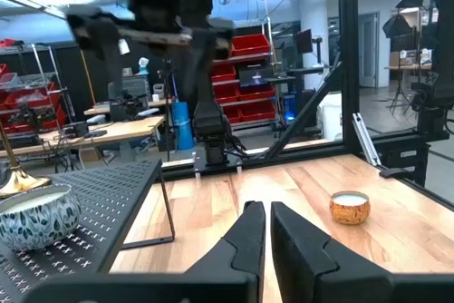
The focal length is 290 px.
> Say whether the arm needs to shift left or right to align with the candle bowl seen at column 34, row 217.
Left
> Say whether the arm needs to shift left or right to align with the brass candlestick.
Left
> Forward distance along the approach axis, fingertips to the brass candlestick? (in centimeters)
Approximately 24.2 cm
> what's the forward distance to the candle bowl seen at column 34, row 217 from the fingertips along the tool axis
(in centimeters)
Approximately 9.6 cm
